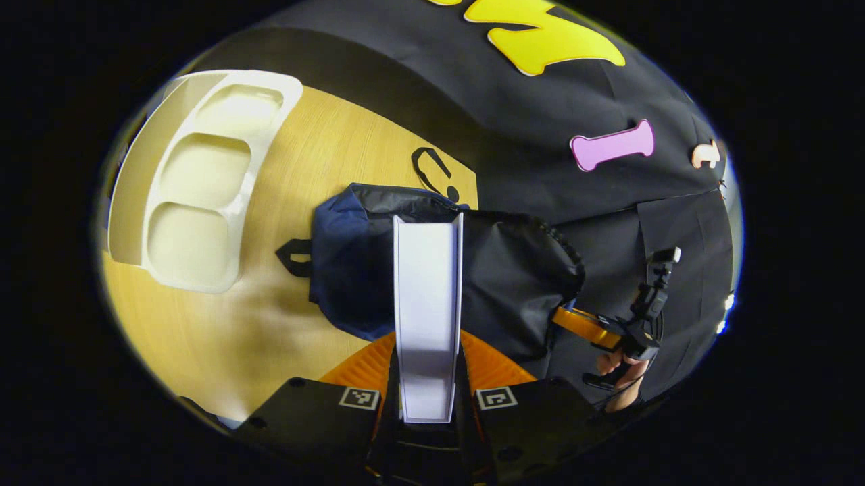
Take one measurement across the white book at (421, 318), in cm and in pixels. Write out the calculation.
Actual size ~ 3.4 cm
Opposite edges: (395, 318), (459, 318)
Size in the image = 459 - 395 = 64 px
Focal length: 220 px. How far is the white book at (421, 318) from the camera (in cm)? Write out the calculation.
Depth = focal length * actual size / size in the image = 220 * 3.4 / 64 = 11.7 cm
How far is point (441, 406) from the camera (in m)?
0.107
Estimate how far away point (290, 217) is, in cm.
29.2
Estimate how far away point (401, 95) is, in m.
0.365
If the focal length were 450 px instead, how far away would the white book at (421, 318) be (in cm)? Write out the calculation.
Depth = focal length * actual size / size in the image = 450 * 3.4 / 64 = 23.9 cm
